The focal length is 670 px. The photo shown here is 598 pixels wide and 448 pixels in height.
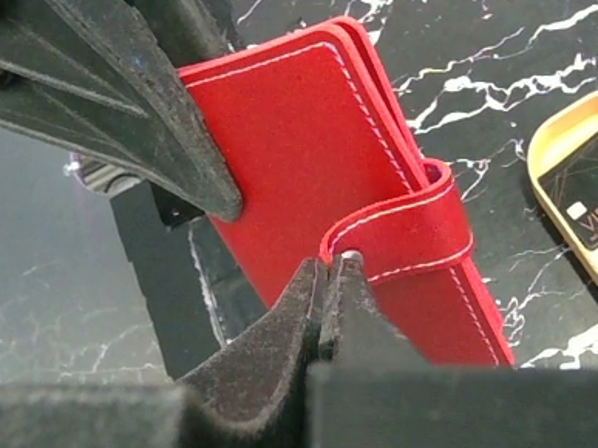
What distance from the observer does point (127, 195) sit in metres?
0.613

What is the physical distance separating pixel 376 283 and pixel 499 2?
0.440 meters

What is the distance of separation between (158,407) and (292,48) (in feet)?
0.381

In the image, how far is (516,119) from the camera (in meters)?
0.501

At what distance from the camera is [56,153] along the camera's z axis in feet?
2.151

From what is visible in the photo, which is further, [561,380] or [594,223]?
[594,223]

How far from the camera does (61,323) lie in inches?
23.87

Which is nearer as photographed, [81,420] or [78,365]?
[81,420]

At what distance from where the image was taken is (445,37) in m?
0.538

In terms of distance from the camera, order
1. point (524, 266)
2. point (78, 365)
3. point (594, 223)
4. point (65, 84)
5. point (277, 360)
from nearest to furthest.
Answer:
point (277, 360) → point (65, 84) → point (594, 223) → point (524, 266) → point (78, 365)

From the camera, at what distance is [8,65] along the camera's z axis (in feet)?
0.558

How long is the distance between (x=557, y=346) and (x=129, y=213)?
37.4 centimetres

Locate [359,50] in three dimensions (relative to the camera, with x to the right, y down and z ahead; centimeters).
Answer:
(1.3, -3.8, 14.4)

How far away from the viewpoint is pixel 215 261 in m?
0.565

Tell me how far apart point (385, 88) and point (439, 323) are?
0.209 ft

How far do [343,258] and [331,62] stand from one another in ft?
0.134

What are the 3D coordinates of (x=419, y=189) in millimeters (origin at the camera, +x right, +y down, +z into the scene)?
(28, -8, 151)

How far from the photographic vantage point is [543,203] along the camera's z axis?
0.454 metres

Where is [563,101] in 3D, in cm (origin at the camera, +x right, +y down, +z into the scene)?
(20.2, -9.4, 49.1)

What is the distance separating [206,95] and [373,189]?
0.047 m

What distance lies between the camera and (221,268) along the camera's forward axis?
0.562 meters

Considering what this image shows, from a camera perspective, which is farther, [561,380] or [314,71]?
[314,71]

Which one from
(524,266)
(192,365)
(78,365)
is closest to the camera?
(524,266)
